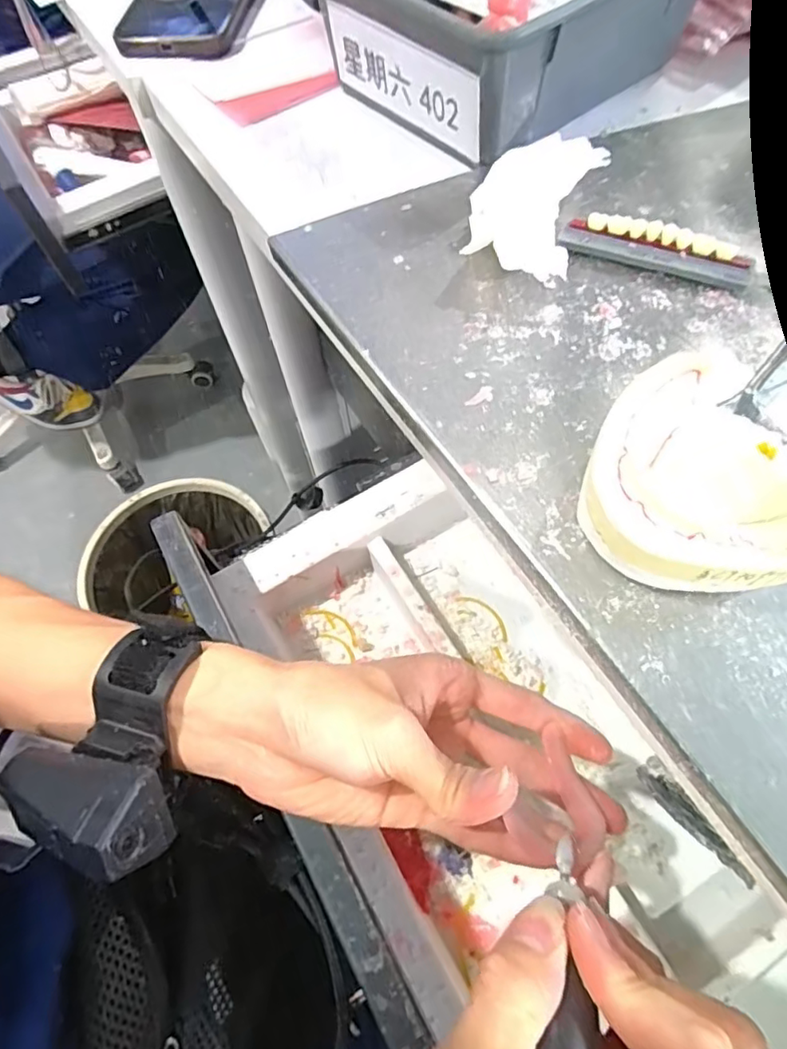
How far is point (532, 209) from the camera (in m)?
0.24
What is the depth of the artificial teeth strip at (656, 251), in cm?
24.7
